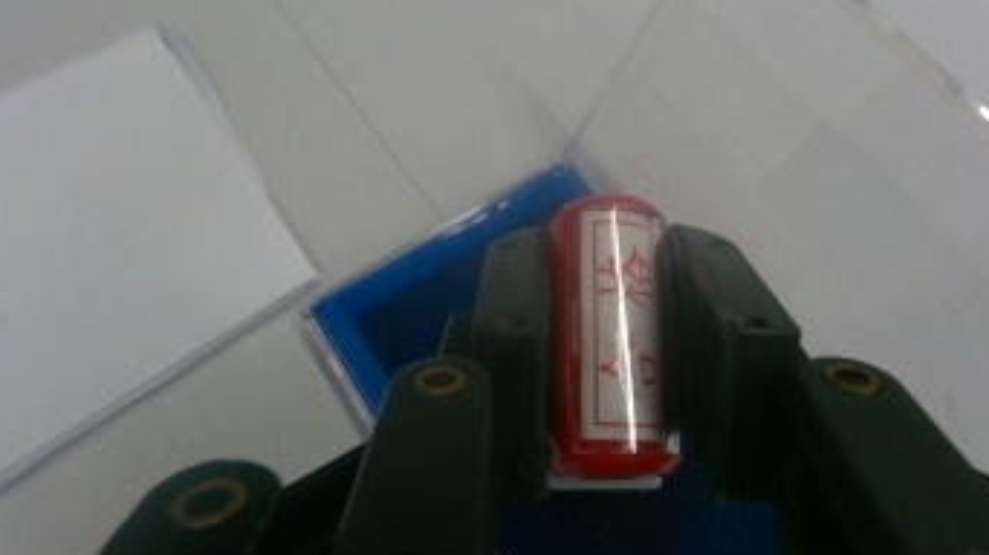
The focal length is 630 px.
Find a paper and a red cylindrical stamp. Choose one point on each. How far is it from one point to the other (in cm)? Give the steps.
Paper: pixel (120, 252), depth ≈ 17.5 cm
Red cylindrical stamp: pixel (614, 440), depth ≈ 8.6 cm
Offset in the image plane ≈ 13.2 cm
Depth offset = 17.5 - 8.6 = 8.9 cm
Distance = √(offset in the image plane² + depth offset²) = √(13.2² + 8.9²) = 15.9 cm
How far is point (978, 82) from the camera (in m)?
0.238
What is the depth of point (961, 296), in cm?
20.0
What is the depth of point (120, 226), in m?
0.179
